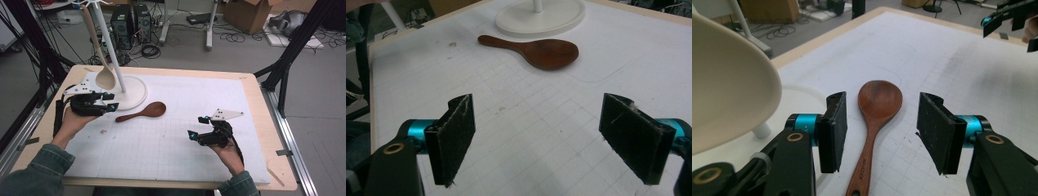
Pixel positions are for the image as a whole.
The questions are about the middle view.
> From where this photo was taken, how far away is the brown spoon @ 538,50? In cm, please.
30.2
> Figure out whether the spot at pixel 607,14 or the spot at pixel 646,75 is nearer the camera.
spot at pixel 646,75
> Find how much deeper the spot at pixel 587,69 is than the spot at pixel 479,132 in this image. In cm, please.
4.6
> Would you say the spot at pixel 388,128 lies more than 15 centimetres from where the camera is? Write 1 for yes and 0 for no.
1
